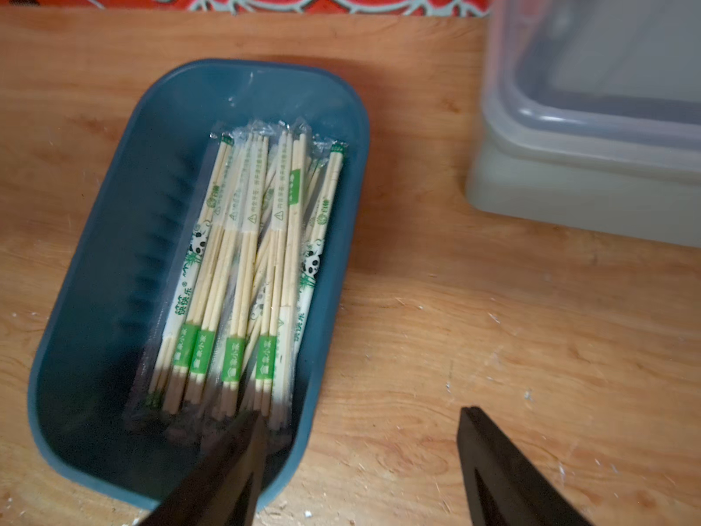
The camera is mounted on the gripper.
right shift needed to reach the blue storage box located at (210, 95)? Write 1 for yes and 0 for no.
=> 0
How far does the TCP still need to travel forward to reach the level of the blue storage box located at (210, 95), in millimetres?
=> 207 millimetres
